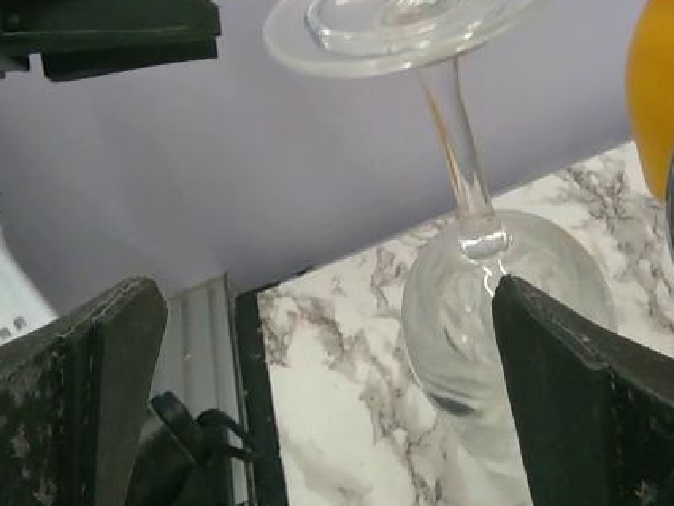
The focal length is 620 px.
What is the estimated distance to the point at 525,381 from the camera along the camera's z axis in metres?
0.12

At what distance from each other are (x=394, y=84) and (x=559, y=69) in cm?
17.9

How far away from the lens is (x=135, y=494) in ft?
1.18

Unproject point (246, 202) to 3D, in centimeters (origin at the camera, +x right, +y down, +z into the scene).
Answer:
(-9.2, -5.3, 63.8)

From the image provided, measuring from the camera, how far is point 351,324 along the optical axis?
56.3 centimetres

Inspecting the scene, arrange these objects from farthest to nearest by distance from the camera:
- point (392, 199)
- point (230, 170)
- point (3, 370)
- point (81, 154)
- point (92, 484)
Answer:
1. point (392, 199)
2. point (230, 170)
3. point (81, 154)
4. point (92, 484)
5. point (3, 370)

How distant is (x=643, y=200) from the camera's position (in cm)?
55.9

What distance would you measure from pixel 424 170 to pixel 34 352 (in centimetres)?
59.1

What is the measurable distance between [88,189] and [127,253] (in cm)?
8.0

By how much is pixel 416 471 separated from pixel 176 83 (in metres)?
0.38

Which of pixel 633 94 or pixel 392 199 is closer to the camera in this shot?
pixel 633 94

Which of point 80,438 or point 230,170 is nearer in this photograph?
point 80,438

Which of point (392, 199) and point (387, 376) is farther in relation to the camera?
point (392, 199)

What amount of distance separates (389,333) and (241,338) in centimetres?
14.9

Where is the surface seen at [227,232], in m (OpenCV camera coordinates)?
(-0.114, -0.022, 0.653)

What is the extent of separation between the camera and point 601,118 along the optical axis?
2.202 feet

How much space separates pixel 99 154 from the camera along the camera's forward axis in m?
0.58

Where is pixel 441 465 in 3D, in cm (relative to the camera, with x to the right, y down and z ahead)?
(7.1, 14.3, 42.7)

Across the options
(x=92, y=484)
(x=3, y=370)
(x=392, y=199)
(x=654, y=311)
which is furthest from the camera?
(x=392, y=199)

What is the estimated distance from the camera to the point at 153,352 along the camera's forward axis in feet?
0.47

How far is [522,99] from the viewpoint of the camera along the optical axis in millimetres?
639

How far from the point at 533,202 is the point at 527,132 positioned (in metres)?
0.10

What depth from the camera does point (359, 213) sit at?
0.67 m
